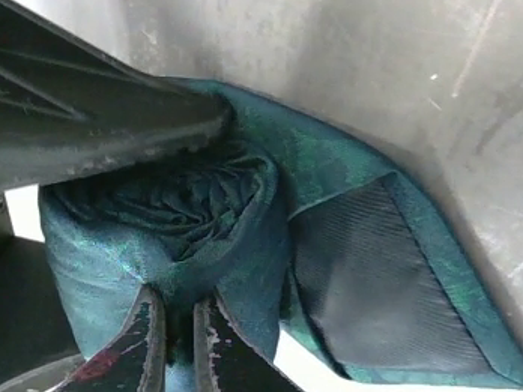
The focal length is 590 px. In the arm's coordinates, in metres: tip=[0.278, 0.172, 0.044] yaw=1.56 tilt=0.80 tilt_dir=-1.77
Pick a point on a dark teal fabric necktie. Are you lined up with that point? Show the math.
Dark teal fabric necktie: pixel (289, 218)
Going straight down, the gripper lands at: (274, 230)
Gap right in the picture ≈ 0.009 m
Gap up in the picture ≈ 0.015 m
Picture right, in the arm's axes = (cos(yaw), sin(yaw)) = (cos(1.56), sin(1.56)) = (0.011, 1.000)
Picture up, in the arm's axes = (-sin(yaw), cos(yaw)) = (-1.000, 0.011)
Move = gap right × picture right + gap up × picture up = 0.009 × (0.011, 1.000) + 0.015 × (-1.000, 0.011) = (-0.015, 0.009) m
Goal = tip + move = (0.278, 0.172) + (-0.015, 0.009) = (0.263, 0.181) m
Length of the move = √((-0.015)² + 0.009²) = 0.017 m
Lined up (within 0.02 m)? 0.017 < 0.02, so yes
